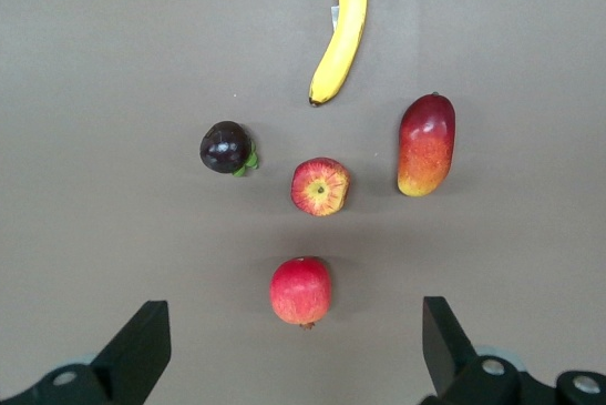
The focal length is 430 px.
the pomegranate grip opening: 7.3 centimetres
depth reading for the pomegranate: 50.0 centimetres
